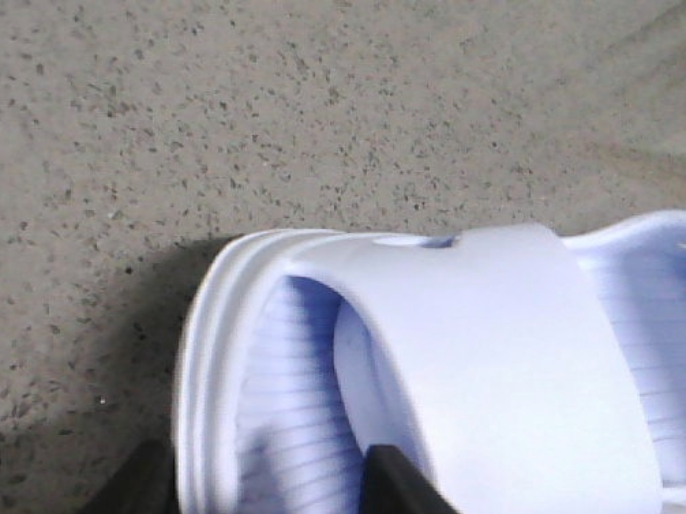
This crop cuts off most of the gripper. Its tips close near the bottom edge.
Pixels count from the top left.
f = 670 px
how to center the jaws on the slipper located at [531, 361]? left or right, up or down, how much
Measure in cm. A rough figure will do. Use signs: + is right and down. (+6, +0)
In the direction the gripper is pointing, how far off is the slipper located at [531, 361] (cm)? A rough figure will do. 5
